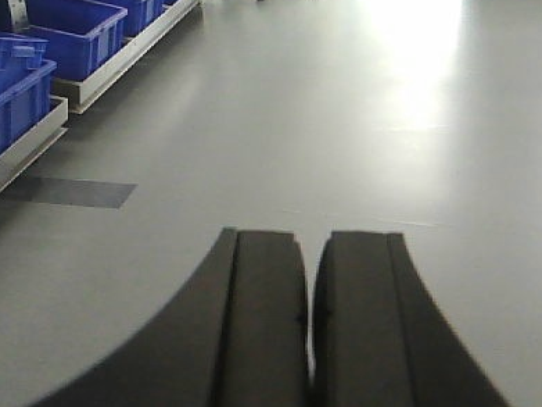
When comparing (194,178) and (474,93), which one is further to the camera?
(474,93)

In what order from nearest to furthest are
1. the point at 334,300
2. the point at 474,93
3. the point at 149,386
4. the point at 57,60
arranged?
1. the point at 149,386
2. the point at 334,300
3. the point at 57,60
4. the point at 474,93

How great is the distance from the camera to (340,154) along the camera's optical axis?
2134 millimetres

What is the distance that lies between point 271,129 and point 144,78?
737mm

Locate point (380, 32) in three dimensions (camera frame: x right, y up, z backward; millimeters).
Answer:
(517, 804, -3166)

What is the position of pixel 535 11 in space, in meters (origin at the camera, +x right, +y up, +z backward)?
(1.339, 0.965, -3.369)

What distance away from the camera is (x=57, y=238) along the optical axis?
5.850 ft

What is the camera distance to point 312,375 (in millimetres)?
92

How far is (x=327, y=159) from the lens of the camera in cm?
210.9

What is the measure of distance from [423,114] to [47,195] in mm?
1260

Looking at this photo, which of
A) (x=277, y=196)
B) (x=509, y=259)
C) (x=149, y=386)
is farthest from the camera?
(x=277, y=196)

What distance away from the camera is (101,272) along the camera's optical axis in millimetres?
1654

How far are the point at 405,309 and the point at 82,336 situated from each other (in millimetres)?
1452

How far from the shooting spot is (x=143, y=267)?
1.666 metres

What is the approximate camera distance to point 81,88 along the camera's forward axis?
2160mm

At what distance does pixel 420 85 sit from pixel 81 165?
50.93 inches

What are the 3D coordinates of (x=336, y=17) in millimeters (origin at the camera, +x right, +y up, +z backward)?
(329, 940, -3391)

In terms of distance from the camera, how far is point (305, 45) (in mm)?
3039

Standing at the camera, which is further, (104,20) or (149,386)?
(104,20)

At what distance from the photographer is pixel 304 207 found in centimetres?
187.1

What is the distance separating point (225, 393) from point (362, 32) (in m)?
3.228

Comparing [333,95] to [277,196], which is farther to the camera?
[333,95]
